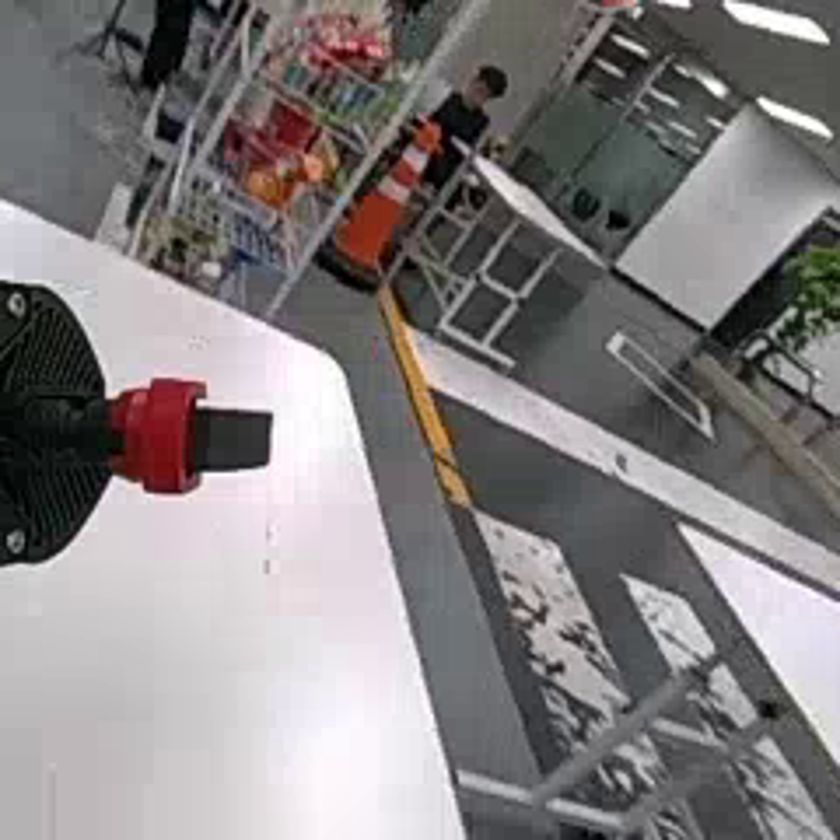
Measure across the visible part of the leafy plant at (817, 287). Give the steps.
True span: about 75.8 cm
Endpoints: (807, 254), (833, 334)
Span in the image = sqrt((833 - 807)^2 + (334 - 254)^2) = 84 px
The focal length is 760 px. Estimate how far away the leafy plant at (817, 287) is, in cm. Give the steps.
Distance = focal length * true span / span in the image = 760 * 75.8 / 84 = 685.8 cm
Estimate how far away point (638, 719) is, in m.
1.413
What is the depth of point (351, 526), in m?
0.728
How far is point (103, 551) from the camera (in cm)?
53.4
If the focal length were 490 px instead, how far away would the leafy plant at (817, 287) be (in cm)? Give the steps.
Distance = focal length * true span / span in the image = 490 * 75.8 / 84 = 442.2 cm
